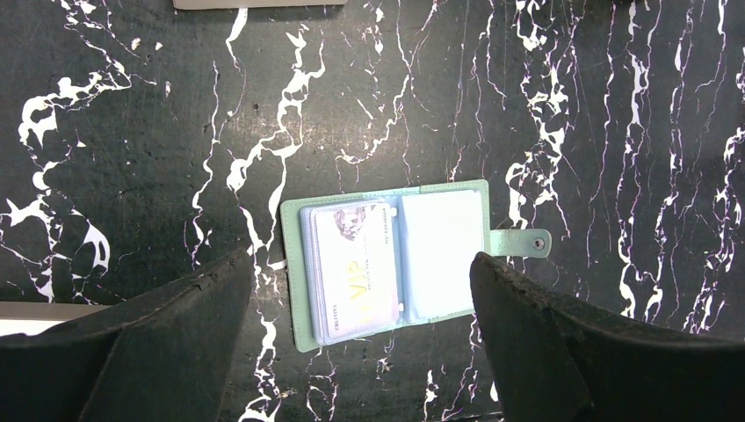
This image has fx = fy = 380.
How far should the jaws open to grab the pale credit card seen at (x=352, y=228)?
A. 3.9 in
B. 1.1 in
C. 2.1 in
C.
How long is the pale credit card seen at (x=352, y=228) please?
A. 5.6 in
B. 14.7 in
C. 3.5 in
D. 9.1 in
C.
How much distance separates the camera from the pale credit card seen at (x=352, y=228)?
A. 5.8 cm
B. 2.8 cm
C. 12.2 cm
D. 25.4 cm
D.
